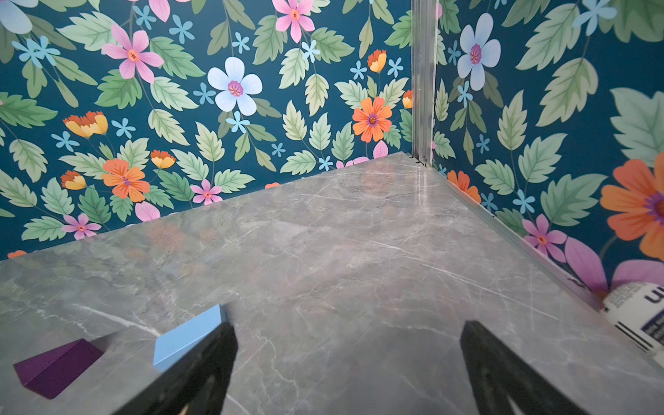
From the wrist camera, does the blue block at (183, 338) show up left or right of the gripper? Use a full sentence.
The blue block at (183, 338) lies to the gripper's left.

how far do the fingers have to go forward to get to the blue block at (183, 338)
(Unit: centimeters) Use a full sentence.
Along the gripper's pointing direction, the blue block at (183, 338) lies ahead of the fingertips by 8.6 cm.

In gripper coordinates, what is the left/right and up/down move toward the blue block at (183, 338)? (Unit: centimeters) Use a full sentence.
To line the gripper up with the blue block at (183, 338) in its own frame, it should move 15.5 cm left and 12.3 cm down.

